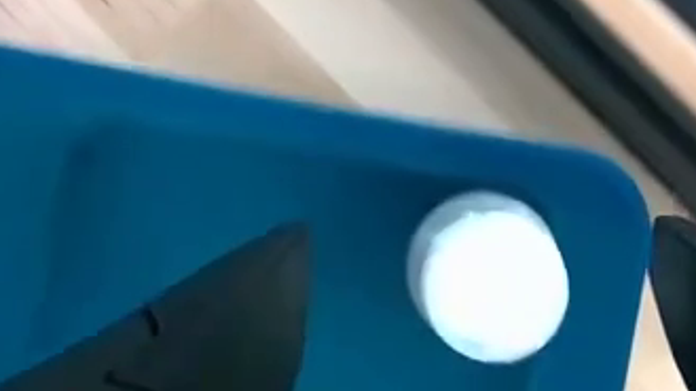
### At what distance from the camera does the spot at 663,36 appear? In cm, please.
Looks like 21 cm.

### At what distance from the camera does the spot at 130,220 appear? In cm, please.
Looks like 24 cm.

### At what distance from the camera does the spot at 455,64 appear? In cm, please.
Looks like 22 cm.

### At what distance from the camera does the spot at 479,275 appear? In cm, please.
Looks like 12 cm.

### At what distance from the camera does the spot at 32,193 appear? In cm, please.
Looks like 23 cm.

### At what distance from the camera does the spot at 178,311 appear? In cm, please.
Looks like 8 cm.

